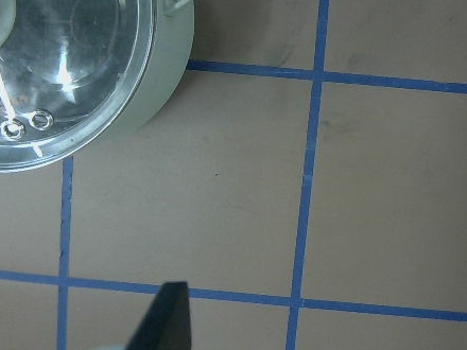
The along-axis distance from the fingertips to the lid seen at (64, 56) works out to 25.4 cm.
The side of the gripper that the lid seen at (64, 56) is on is the left.
